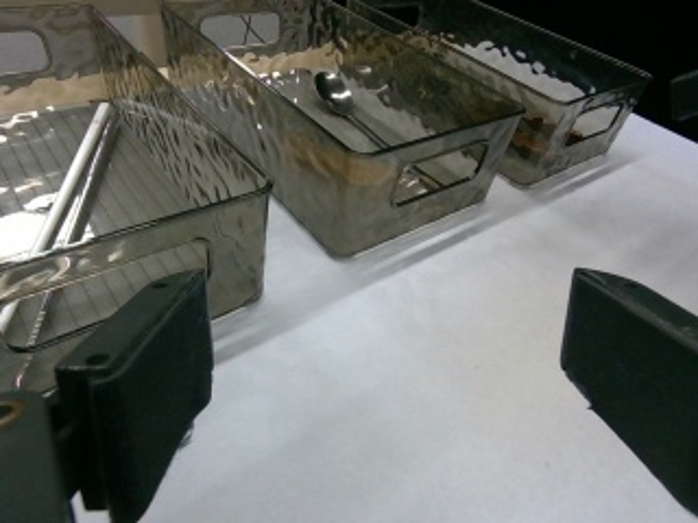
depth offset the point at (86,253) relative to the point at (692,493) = 10.2cm
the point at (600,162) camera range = 45.0cm
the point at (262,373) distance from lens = 22.9cm
